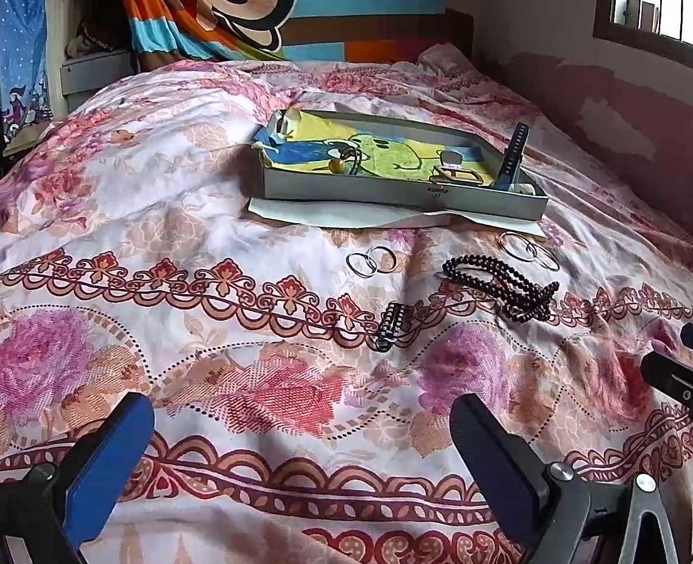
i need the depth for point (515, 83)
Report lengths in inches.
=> 53.3 inches, roughly.
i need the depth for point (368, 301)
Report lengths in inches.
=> 11.7 inches, roughly.
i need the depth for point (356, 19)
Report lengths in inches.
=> 52.4 inches, roughly.
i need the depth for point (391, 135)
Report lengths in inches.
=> 22.0 inches, roughly.
